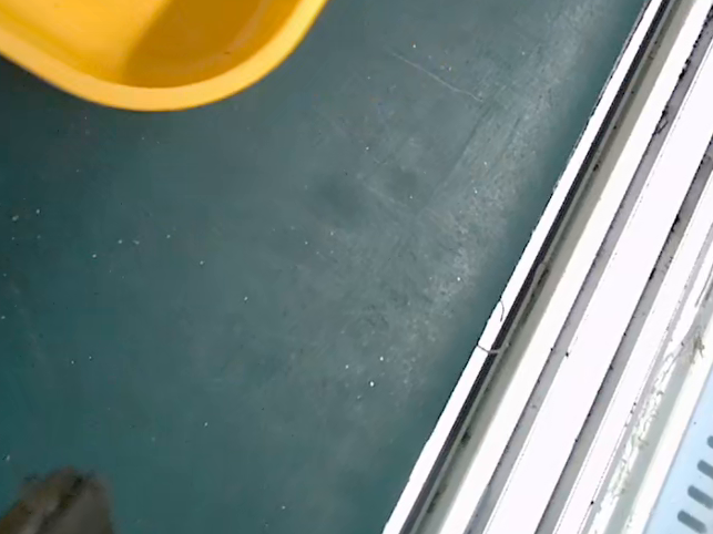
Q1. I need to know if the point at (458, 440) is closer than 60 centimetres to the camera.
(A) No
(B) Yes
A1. B

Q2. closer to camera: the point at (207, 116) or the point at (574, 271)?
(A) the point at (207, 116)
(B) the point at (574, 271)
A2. A

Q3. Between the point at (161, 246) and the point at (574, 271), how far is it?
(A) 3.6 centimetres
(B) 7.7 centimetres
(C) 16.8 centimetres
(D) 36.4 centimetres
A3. C

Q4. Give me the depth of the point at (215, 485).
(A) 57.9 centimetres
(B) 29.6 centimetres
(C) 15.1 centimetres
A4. B

